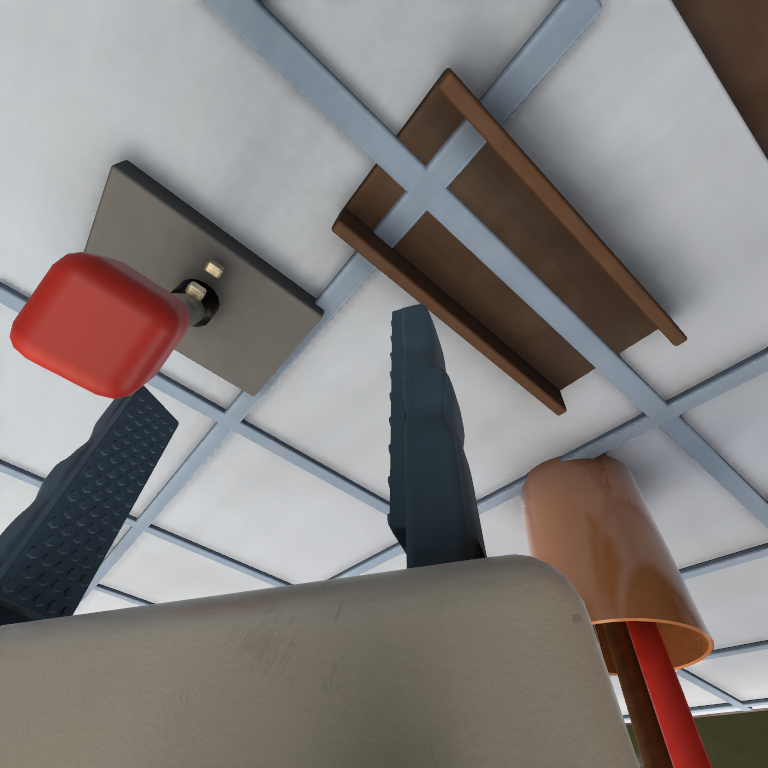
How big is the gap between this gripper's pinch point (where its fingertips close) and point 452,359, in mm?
169

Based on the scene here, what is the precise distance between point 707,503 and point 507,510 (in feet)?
0.58

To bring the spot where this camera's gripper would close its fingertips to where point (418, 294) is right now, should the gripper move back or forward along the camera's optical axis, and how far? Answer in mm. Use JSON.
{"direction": "forward", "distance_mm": 104}

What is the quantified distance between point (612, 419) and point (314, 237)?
26.1 cm

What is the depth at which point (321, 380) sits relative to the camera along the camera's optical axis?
32.4cm

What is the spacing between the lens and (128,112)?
21.7 cm

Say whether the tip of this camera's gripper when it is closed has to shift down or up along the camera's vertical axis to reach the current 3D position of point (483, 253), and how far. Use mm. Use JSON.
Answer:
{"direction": "up", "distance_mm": 62}

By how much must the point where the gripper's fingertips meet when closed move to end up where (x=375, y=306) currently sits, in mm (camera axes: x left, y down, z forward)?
(11, -37, 141)

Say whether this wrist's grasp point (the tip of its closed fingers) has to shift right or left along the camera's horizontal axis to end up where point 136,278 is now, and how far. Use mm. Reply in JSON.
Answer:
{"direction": "left", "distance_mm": 76}

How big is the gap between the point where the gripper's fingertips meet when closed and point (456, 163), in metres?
0.13

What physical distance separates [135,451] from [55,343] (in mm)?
49

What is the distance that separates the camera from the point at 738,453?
33.2cm

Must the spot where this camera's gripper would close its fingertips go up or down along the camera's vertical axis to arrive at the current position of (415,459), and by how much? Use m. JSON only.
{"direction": "down", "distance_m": 0.030}

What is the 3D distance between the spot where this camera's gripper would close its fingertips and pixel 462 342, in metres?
0.16

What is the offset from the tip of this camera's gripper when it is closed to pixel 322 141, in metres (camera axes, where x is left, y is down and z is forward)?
(0.038, -0.113, 0.081)

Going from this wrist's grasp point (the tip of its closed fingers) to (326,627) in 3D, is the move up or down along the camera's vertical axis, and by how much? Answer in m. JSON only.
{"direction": "down", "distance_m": 0.046}

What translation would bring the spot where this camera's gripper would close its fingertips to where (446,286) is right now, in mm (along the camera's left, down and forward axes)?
(-34, -46, 123)

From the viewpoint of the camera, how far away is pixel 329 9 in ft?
0.60

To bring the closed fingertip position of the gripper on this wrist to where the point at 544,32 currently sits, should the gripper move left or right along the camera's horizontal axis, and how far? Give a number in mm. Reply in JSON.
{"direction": "right", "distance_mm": 64}

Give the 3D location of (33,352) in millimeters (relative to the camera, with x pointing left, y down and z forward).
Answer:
(91, -8, 106)
